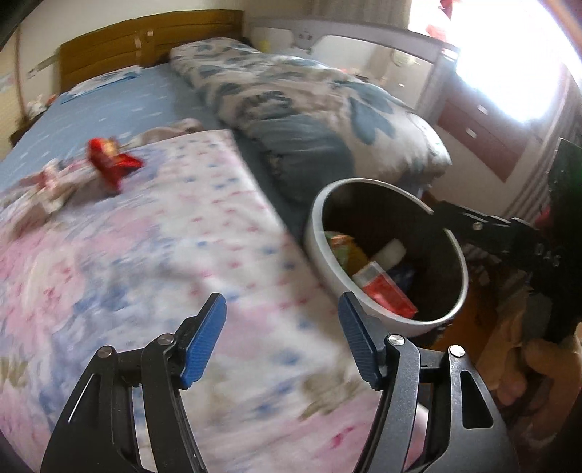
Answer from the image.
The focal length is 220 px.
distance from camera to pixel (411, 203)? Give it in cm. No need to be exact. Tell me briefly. Along the camera's viewing axis, pixel (411, 203) is 28 centimetres out.
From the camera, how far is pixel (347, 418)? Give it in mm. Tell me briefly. From where the picture was taken, pixel (347, 418) is about 115 millimetres away.
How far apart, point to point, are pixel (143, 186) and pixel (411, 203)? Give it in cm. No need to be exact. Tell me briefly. Taking depth into account, pixel (143, 186) and pixel (411, 203) are 35 centimetres apart.
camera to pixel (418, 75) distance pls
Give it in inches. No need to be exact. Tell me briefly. Pixel (418, 75) is at a depth of 22 inches.
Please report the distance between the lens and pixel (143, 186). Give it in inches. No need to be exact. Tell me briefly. The z-distance from the camera to pixel (143, 186) is 9 inches.
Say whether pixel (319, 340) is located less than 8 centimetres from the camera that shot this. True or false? False.
